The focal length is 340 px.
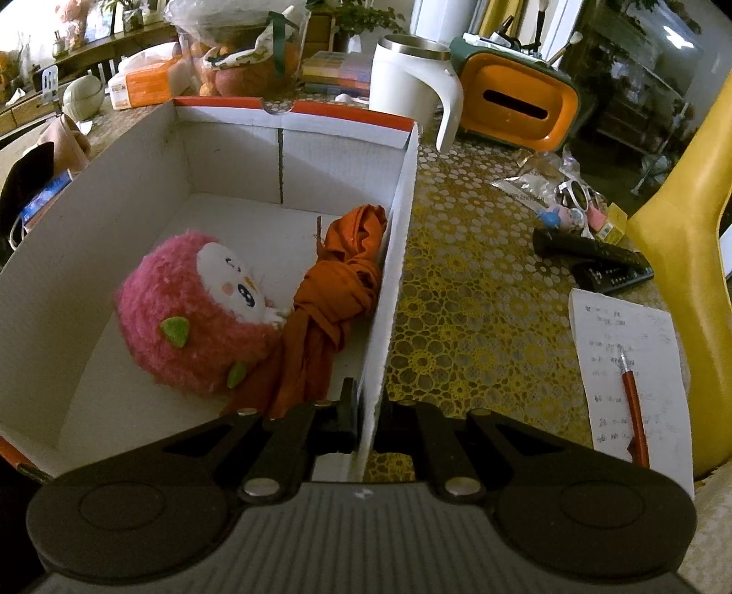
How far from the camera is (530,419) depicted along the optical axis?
22.1 centimetres

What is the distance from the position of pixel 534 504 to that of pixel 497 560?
0.01m

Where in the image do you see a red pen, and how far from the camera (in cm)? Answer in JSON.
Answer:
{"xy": [634, 389], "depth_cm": 23.0}

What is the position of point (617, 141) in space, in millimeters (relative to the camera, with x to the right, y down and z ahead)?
(1852, -1204, 1773)

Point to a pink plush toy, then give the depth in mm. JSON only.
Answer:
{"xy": [197, 315], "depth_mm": 147}

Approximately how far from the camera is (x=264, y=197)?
0.961ft

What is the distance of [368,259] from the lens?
0.22m

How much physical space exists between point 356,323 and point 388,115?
0.15 metres

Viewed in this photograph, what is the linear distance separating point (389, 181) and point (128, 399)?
0.25 meters

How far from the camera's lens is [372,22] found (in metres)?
1.18

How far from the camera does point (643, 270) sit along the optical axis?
1.047 ft

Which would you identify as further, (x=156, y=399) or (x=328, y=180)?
(x=328, y=180)

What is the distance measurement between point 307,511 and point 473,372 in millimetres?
209

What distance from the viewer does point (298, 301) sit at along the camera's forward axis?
0.658ft

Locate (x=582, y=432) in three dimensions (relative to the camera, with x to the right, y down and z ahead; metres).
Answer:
(0.173, 0.100, 0.217)

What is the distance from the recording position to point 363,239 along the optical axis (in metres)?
0.23

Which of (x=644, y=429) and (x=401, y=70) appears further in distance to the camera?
(x=401, y=70)

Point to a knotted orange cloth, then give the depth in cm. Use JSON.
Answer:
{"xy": [339, 297], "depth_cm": 19.6}

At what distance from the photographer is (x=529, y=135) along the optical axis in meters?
0.41

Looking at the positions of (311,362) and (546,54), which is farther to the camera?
(546,54)
